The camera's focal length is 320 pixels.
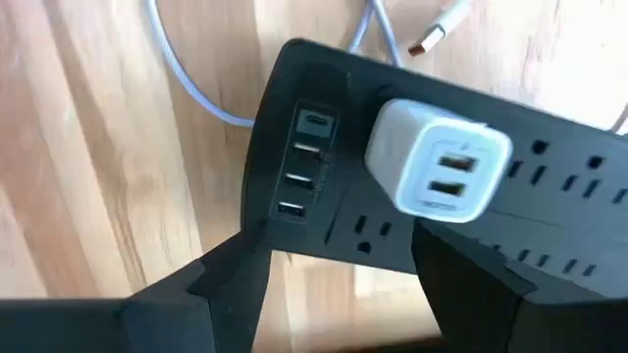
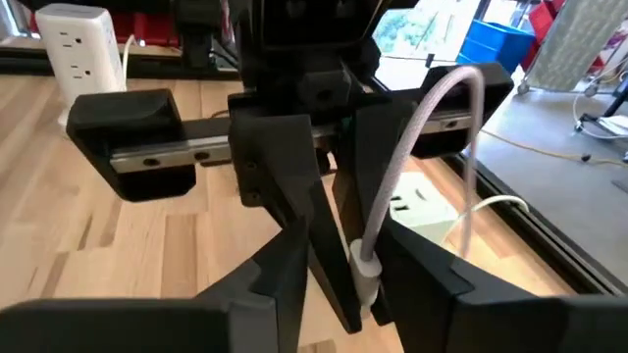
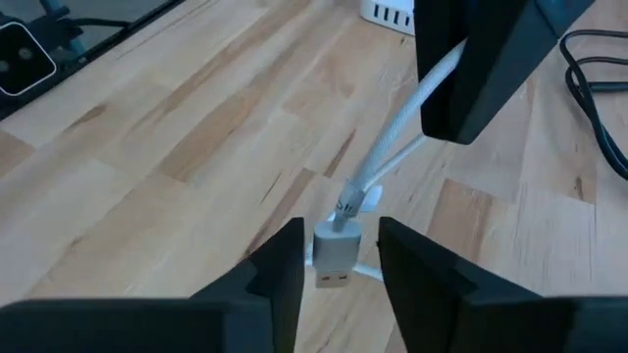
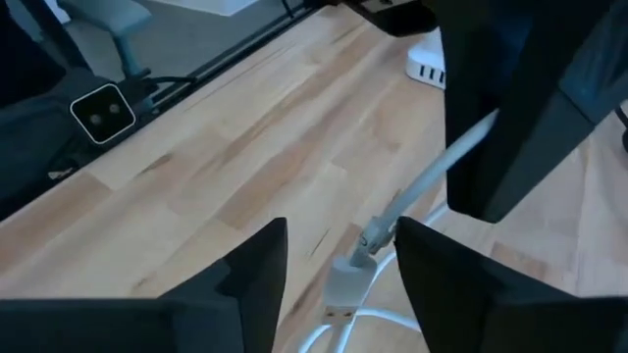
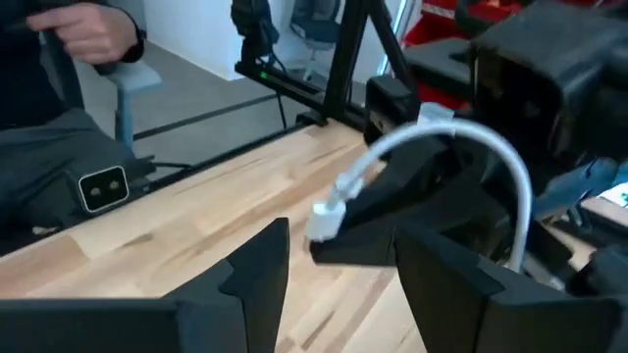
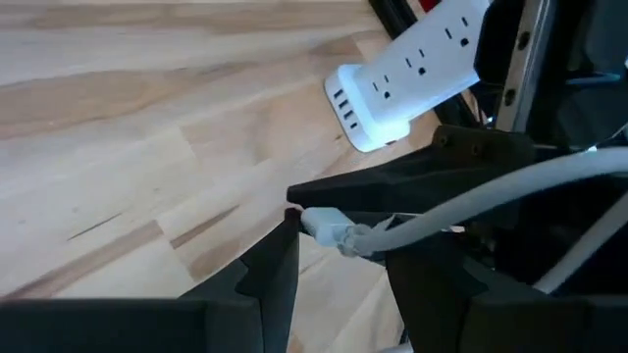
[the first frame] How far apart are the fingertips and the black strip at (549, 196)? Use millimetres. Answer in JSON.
{"value_mm": 99}
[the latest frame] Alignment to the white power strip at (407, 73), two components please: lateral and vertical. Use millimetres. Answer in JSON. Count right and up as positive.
{"right_mm": 65, "up_mm": 45}
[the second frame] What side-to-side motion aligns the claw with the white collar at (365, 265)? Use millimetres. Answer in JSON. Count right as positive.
{"right_mm": 5}
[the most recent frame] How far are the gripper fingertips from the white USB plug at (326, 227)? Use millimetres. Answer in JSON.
{"value_mm": 12}
